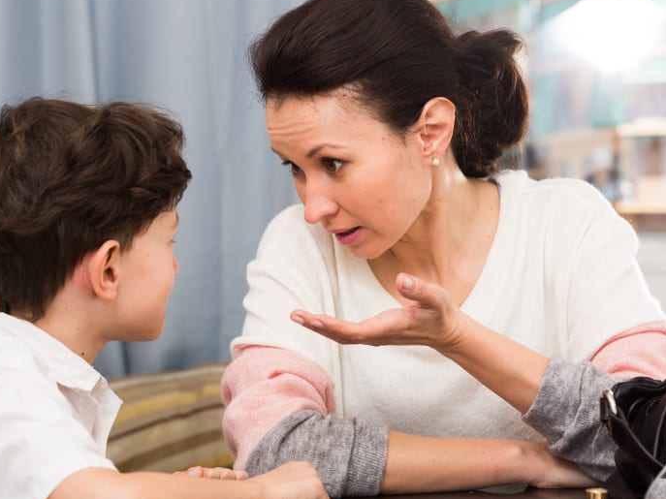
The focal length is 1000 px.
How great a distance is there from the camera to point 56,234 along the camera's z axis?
1.01m

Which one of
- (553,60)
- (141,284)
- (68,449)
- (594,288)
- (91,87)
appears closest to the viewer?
(68,449)

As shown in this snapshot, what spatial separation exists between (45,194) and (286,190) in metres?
1.30

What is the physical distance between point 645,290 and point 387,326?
1.47ft

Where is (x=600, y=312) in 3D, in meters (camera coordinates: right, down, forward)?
(0.34, 0.08, 1.29)

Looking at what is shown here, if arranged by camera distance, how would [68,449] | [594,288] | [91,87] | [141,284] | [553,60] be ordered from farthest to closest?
1. [553,60]
2. [91,87]
3. [594,288]
4. [141,284]
5. [68,449]

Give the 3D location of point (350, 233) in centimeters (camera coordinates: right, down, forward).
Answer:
(2, -2, 134)

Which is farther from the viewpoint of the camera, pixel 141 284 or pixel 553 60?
pixel 553 60

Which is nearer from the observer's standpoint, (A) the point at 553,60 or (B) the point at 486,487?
(B) the point at 486,487

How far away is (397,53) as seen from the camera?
1305mm

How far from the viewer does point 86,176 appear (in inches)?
39.4

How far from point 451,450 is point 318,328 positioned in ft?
0.73

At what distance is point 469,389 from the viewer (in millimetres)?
1368

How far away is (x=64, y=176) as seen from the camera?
3.26 feet

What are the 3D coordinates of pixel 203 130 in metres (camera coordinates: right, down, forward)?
(-0.29, -0.27, 2.24)

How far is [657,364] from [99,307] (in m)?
0.65

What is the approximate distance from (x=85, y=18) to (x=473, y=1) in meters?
1.07

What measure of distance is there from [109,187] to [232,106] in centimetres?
128

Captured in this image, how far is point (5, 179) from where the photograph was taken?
99cm

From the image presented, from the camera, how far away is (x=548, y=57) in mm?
2684

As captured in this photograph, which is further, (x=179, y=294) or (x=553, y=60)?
(x=553, y=60)

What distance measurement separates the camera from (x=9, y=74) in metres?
2.28

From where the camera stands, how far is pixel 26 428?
33.3 inches
